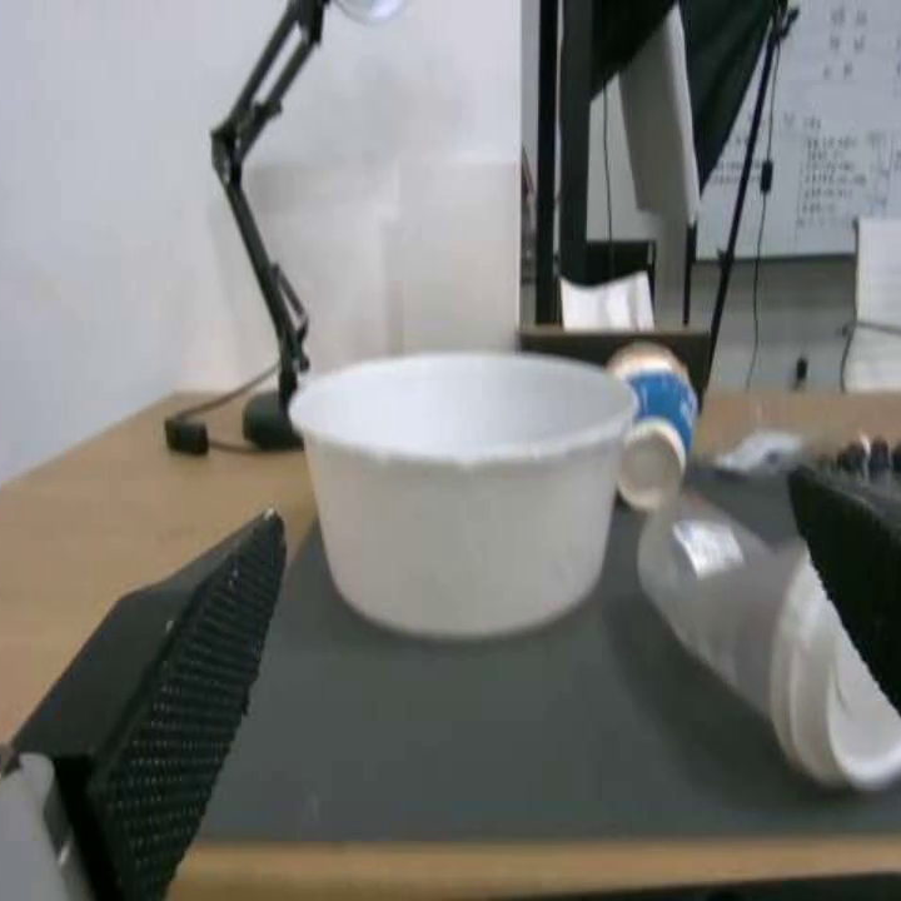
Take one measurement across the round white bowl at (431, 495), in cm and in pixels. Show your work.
Real size ≈ 16.9 cm
Edge pixels: (315, 499), (613, 490)
Size in pixels = sqrt((613 - 315)^2 + (499 - 490)^2) = 298 px
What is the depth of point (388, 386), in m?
0.474
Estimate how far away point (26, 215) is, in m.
0.780
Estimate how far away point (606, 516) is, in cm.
36.8
